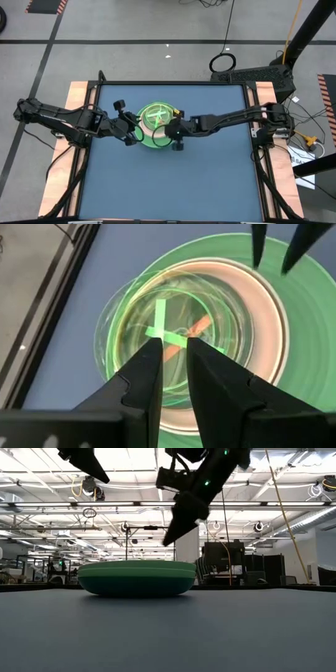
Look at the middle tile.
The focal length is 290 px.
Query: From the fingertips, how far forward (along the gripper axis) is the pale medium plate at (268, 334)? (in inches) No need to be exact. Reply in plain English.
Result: The forward distance from the fingertips along the gripper's axis to the pale medium plate at (268, 334) is 6 inches.
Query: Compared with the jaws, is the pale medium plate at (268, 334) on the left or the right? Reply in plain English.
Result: To bring the tool in line with the pale medium plate at (268, 334), nudge it right.
